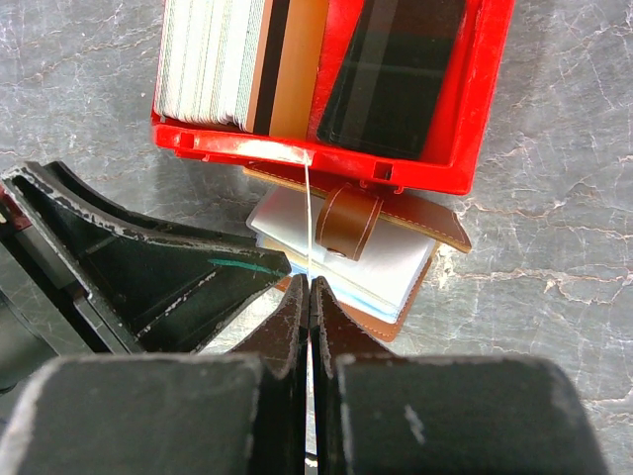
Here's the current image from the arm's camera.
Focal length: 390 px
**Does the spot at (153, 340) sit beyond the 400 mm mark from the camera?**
no

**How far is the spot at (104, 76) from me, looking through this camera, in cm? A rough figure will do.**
Approximately 27 cm.

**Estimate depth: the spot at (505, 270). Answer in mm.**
About 224 mm from the camera.

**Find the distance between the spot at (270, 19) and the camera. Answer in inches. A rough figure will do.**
Its depth is about 7 in.

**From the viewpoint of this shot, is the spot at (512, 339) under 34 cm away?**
yes

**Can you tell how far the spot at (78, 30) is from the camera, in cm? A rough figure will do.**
Roughly 27 cm from the viewpoint.

